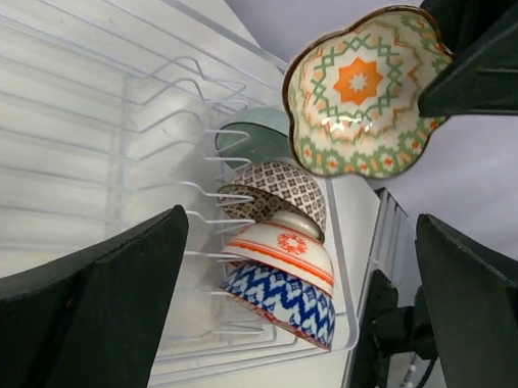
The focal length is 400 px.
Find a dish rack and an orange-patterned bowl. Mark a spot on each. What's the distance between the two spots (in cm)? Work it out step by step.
Dish rack: pixel (116, 83), depth ≈ 40.7 cm
Orange-patterned bowl: pixel (355, 84), depth ≈ 21.6 cm
Difference in the image plane ≈ 22.9 cm
Depth difference = 40.7 - 21.6 = 19.1 cm
Total distance = sqrt(difference in the image plane^2 + depth difference^2) = sqrt(22.9^2 + 19.1^2) = 29.8 cm
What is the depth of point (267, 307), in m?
0.313
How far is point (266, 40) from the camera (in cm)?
67.0
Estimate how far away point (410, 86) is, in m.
0.221
